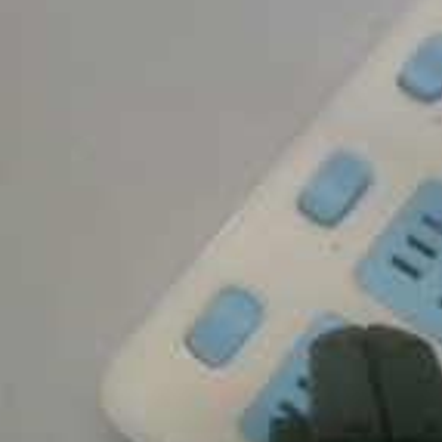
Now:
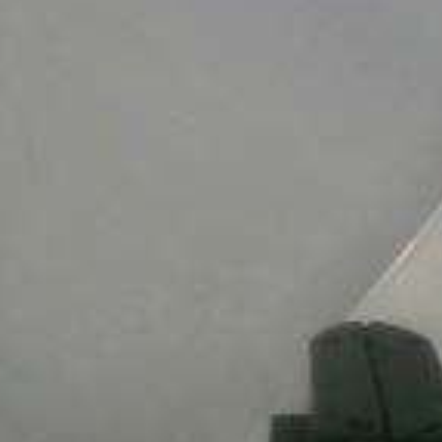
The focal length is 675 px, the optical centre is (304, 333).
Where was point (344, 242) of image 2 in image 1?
[229, 215]
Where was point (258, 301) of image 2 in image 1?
[163, 261]
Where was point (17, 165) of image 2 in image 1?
out of view
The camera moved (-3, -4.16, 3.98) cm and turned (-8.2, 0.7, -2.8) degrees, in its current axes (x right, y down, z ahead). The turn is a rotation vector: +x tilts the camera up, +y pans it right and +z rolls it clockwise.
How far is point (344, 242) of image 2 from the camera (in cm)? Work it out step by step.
In image 1: (229, 215)
Lens distortion: small
With the camera's turn undone = (229, 215) rotated by (8.2, -0.7, 2.8) degrees = (226, 108)
Disparity in y = 108 - 242 = -134 px
Pixels from centre = 108 - 333 = -225 px
Depth = (focal length × move down - pixels from centre × move ahead) / disparity = (675 × (-4.16) - (-225) × 3.98) / (-134) = (-2808 - (-895.5)) / (-134) = -1912.5 / (-134) = 14.3 cm
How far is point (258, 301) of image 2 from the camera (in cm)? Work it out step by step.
In image 1: (163, 261)
Lens distortion: small
With the camera's turn undone = (163, 261) rotated by (8.2, -0.7, 2.8) degrees = (157, 153)
Disparity in y = 153 - 301 = -148 px
Pixels from centre = 153 - 333 = -180 px
Depth = (focal length × move down - pixels from centre × move ahead) / disparity = (675 × (-4.16) - (-180) × 3.98) / (-148) = (-2808 - (-716.4)) / (-148) = -2091.6 / (-148) = 14.1 cm
